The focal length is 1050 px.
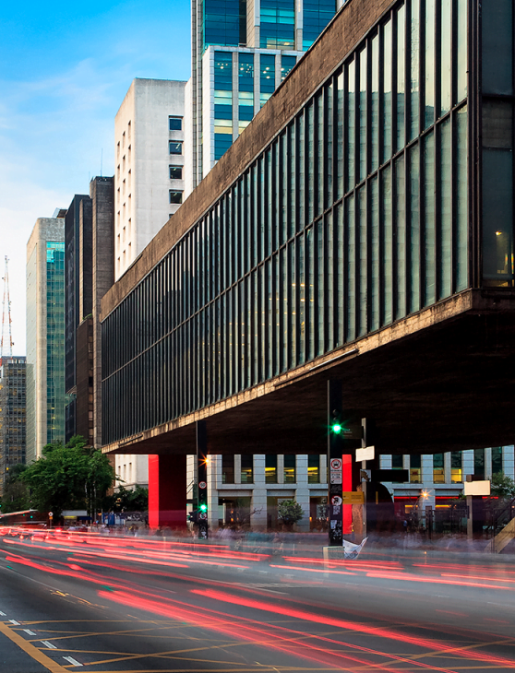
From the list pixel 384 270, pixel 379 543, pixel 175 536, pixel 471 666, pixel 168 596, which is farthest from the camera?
pixel 175 536

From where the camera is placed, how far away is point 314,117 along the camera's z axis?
1646 inches

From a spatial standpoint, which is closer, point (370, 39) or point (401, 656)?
point (401, 656)

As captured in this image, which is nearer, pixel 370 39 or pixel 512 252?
pixel 512 252

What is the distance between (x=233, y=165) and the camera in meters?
54.3

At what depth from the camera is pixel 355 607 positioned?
24602 millimetres

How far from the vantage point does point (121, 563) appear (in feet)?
166

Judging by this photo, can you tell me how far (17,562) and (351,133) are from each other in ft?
95.7

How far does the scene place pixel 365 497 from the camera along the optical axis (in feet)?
159

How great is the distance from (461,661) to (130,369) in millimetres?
65395

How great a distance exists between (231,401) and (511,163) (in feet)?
87.7

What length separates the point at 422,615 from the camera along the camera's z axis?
2243 centimetres

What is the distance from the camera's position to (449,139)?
29.9 m

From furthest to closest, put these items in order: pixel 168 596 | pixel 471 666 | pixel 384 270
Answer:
pixel 384 270
pixel 168 596
pixel 471 666

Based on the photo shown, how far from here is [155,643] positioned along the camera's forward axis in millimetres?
17432

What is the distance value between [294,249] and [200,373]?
54.4 feet

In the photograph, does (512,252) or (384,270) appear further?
(384,270)

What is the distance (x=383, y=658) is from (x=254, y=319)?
34.5m

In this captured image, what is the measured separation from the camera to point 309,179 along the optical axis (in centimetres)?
4186

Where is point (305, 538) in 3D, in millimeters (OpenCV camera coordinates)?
(2594, 10853, 57198)

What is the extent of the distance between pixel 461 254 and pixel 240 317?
23.6 m

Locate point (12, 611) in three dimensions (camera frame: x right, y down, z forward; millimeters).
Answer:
(-5499, 6173, 23862)

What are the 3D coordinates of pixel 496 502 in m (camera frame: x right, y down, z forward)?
(11.51, 8.02, 51.53)
